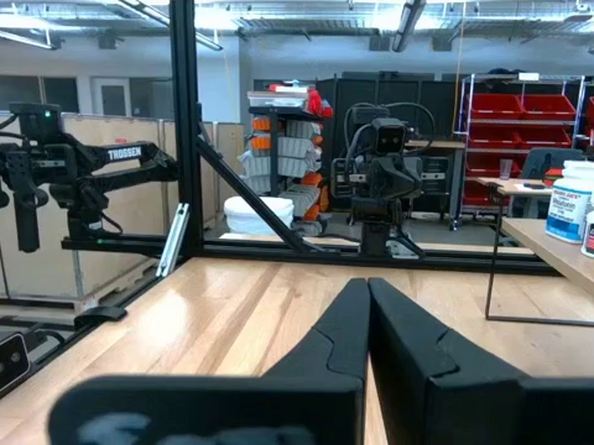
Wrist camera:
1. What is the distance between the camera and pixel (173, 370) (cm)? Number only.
43.6
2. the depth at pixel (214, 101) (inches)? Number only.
205.4
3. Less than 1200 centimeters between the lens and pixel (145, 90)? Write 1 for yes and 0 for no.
1
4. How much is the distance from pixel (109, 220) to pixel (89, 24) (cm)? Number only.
517.1
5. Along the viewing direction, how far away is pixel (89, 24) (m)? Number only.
4.951
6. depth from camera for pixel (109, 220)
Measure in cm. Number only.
84.8
